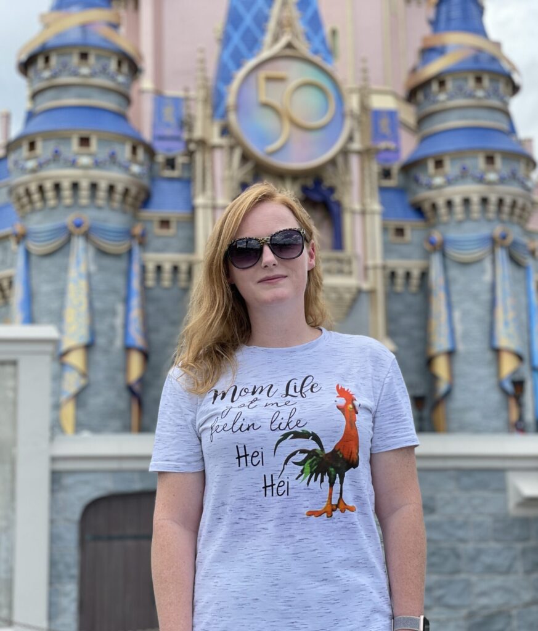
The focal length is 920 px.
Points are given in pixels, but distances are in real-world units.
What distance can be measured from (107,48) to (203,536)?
1662cm

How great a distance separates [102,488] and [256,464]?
20.1 feet

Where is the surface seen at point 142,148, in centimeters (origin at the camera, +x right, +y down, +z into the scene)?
(-240, -316, 1744)

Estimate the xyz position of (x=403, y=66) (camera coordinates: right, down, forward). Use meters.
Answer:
(3.28, -6.06, 22.50)

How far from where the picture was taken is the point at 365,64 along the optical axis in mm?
18938

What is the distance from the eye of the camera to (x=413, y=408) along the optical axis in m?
17.5

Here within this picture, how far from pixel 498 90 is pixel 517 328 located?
5063mm

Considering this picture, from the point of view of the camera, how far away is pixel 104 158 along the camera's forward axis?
55.3ft

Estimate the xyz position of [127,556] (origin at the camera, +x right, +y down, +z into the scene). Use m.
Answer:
(-1.19, 2.02, 7.72)

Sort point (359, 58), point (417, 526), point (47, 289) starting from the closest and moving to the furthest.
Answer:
point (417, 526), point (47, 289), point (359, 58)

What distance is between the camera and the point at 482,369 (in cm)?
1697

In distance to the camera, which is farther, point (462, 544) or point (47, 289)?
point (47, 289)

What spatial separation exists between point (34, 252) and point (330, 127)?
19.8ft

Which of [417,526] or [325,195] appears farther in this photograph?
[325,195]

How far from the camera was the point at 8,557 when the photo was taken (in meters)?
7.27

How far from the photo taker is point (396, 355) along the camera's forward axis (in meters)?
17.8

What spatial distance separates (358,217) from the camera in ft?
57.9

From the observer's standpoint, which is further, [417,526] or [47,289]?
[47,289]

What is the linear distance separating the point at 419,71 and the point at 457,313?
5.35 meters

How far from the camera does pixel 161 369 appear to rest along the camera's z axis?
55.6 feet

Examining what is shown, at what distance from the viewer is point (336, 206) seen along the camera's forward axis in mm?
18031

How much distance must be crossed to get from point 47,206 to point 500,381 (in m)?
8.83

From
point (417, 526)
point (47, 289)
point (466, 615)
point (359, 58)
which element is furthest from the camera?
point (359, 58)
